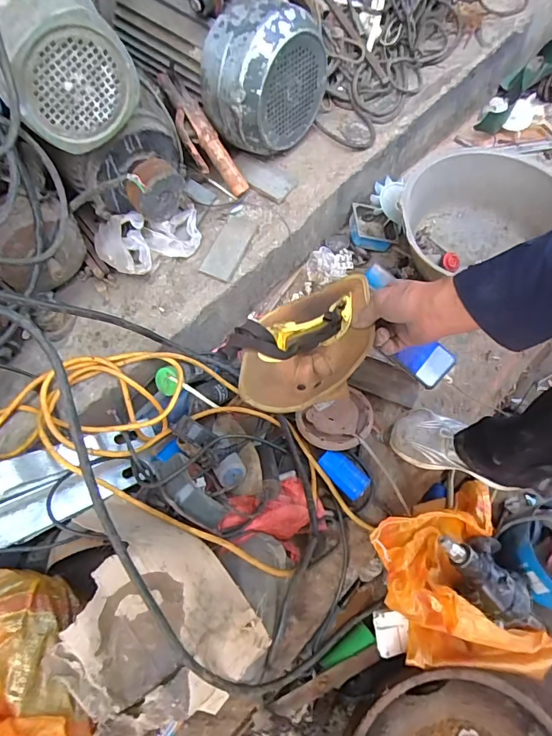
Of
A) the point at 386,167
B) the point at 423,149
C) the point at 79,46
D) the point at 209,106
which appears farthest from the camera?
the point at 423,149

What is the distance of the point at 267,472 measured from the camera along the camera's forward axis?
76.4cm

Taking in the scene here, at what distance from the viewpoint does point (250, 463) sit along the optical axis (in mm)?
789

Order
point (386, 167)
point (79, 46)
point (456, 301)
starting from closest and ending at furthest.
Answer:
point (456, 301)
point (79, 46)
point (386, 167)

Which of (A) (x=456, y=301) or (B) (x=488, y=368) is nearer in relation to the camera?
(A) (x=456, y=301)

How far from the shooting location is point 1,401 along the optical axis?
0.80 metres

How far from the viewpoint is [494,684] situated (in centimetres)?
72.6

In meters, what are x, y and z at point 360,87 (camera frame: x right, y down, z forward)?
(0.194, -0.638, 1.017)

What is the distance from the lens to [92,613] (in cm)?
58.8

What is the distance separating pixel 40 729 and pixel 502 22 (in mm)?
1694

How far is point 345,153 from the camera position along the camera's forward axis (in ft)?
3.21

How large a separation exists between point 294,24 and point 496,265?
62.5cm

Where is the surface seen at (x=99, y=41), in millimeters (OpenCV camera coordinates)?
(-234, -434, 605)

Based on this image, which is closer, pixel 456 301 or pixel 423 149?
pixel 456 301

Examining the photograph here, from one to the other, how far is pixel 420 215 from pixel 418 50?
383 mm

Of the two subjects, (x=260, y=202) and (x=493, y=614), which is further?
(x=260, y=202)

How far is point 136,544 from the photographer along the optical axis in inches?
24.83

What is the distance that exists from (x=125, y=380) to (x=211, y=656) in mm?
459

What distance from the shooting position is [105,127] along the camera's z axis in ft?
2.28

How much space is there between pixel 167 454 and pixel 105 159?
513 millimetres

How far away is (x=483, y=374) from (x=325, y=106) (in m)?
0.71

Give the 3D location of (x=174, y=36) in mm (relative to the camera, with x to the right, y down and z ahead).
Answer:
(-188, -618, 845)

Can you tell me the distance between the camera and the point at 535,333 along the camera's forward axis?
44.7 cm
